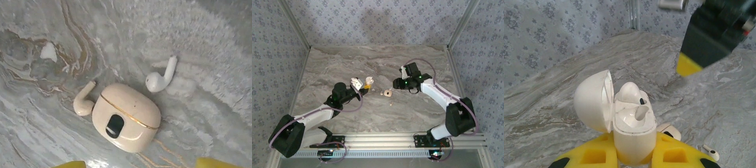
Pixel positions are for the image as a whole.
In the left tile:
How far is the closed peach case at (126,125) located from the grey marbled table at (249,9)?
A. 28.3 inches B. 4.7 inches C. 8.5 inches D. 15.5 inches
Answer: B
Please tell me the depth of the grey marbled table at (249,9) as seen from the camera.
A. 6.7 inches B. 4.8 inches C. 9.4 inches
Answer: A
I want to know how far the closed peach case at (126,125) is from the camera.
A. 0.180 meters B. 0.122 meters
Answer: A
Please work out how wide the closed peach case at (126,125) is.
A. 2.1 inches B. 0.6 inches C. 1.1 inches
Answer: A
